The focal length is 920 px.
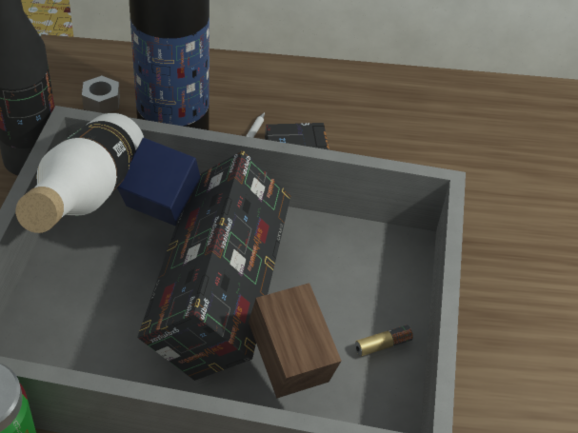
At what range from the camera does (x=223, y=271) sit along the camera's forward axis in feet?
2.465

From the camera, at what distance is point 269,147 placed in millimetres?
872

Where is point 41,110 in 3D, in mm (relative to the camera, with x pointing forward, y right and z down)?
(878, -238, -102)

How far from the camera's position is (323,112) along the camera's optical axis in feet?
3.368

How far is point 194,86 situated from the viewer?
2.981 ft

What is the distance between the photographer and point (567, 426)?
77.6cm

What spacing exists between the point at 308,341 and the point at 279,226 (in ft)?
0.526

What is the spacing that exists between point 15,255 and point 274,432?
29.7 centimetres

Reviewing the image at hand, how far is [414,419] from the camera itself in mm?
767

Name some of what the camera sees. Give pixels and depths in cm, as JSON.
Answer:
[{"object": "bottle", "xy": [12, 64], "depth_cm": 82.6}, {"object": "block", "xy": [293, 340], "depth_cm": 69.8}, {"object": "nut", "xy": [101, 95], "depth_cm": 99.1}, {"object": "cube", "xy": [159, 181], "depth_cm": 80.3}]

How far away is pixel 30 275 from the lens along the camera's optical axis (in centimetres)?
84.1

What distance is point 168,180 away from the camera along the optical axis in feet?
2.637

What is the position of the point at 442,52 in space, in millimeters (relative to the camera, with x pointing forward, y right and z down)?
(1284, 213, -228)

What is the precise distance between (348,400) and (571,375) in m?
0.201
